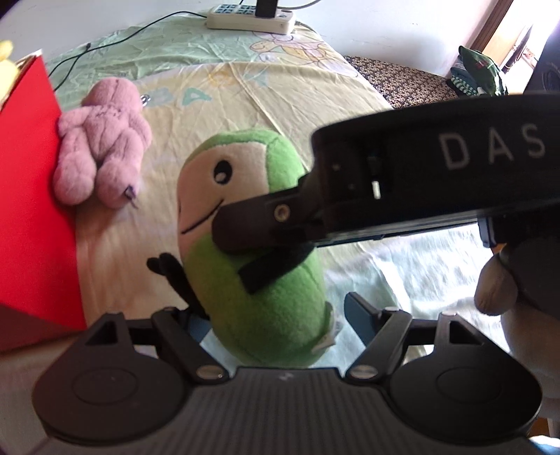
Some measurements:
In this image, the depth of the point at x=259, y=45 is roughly 34.6 centimeters.
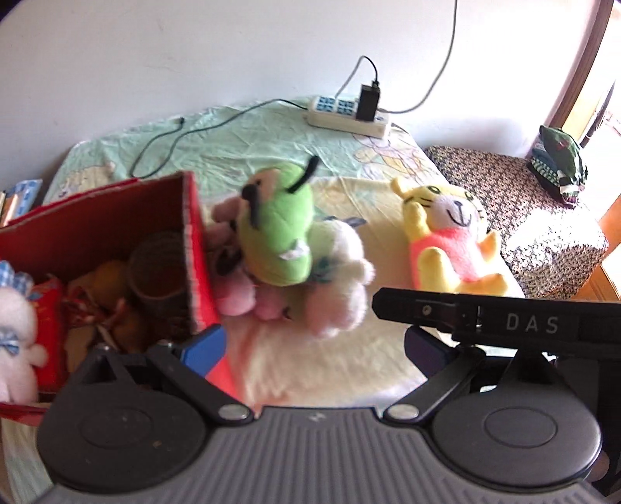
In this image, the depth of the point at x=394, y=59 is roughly 57.0 centimeters.
